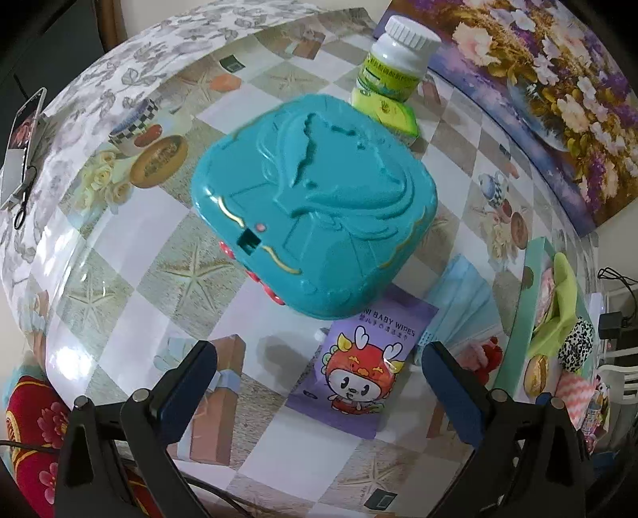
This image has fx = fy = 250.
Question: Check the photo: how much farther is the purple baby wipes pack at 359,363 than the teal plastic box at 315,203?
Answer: 6.2 cm

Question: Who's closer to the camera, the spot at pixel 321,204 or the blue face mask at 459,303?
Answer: The spot at pixel 321,204

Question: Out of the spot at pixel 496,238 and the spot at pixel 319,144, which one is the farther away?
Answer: The spot at pixel 496,238

